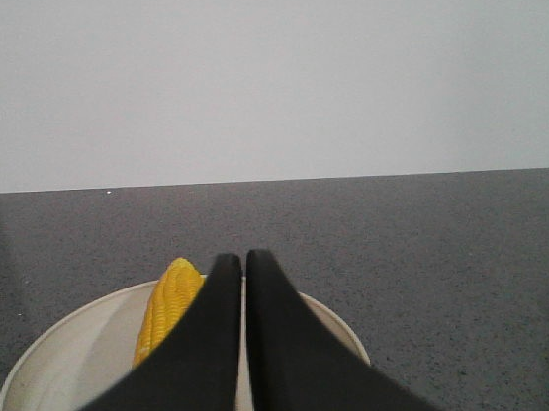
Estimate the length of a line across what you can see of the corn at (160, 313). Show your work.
True size ≈ 6.7 cm
Opposite edges: (133, 355), (192, 265)
Size in pixels = √((192 − 133)² + (355 − 265)²) = 108 px
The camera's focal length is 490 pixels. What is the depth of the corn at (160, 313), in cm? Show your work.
Distance from the camera = focal length × true size / size in pixels = 490 × 6.7 / 108 = 30.4 cm
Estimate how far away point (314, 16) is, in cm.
63.3
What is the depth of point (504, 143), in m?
0.701
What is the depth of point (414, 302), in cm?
38.5
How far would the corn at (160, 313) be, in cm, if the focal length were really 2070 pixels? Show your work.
Distance from the camera = focal length × true size / size in pixels = 2070 × 6.7 / 108 = 128.4 cm
